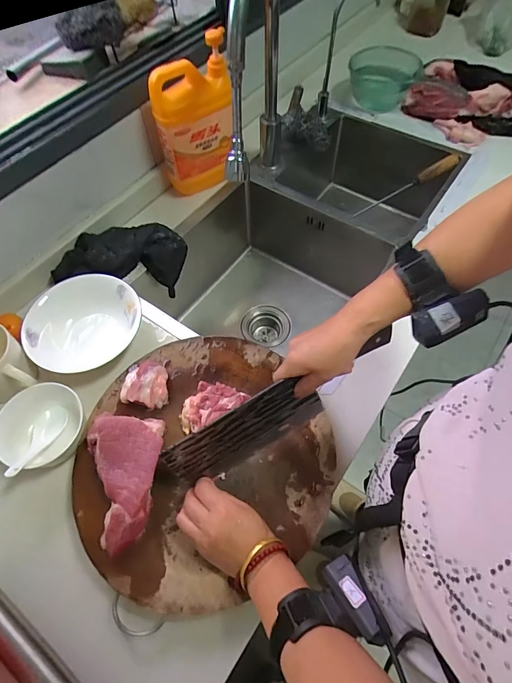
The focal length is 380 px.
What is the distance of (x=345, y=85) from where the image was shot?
0.976 meters

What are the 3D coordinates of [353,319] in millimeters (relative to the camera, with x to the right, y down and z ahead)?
(102, -24, 397)

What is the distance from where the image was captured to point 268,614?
0.354 metres

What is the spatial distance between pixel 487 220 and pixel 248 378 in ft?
1.112

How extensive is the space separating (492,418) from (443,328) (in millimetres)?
126

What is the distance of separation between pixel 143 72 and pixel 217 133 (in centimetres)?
15.6

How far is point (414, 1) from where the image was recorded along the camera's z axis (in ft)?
3.846

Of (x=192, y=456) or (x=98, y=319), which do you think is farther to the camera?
(x=98, y=319)

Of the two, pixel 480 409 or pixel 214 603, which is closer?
pixel 480 409

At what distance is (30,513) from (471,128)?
3.852ft

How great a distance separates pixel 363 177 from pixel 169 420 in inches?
33.56

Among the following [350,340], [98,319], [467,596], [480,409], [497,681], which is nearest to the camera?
[497,681]

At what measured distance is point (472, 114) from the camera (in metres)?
0.950

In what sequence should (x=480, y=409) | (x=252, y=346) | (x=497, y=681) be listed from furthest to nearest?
1. (x=252, y=346)
2. (x=480, y=409)
3. (x=497, y=681)

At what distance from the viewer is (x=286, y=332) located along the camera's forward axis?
866 millimetres

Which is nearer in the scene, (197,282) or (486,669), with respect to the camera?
(486,669)

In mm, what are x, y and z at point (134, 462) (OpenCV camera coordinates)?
(-146, 146, 456)

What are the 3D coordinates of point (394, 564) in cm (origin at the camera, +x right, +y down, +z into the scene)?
(12.0, 19.3, 32.7)

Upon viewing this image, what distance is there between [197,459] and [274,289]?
57.7cm

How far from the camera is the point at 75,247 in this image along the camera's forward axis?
68.2 centimetres

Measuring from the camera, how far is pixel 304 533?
437 millimetres

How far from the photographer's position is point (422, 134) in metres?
0.903

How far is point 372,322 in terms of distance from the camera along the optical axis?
0.388 m
